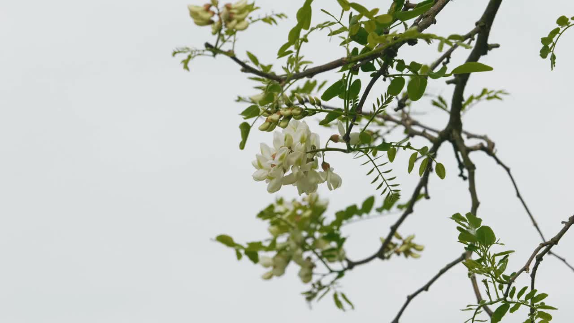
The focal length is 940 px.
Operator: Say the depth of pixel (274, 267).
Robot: 940 mm.
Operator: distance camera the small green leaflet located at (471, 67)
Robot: 725 mm.
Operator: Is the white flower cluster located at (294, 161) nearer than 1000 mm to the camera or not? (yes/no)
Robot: Yes.
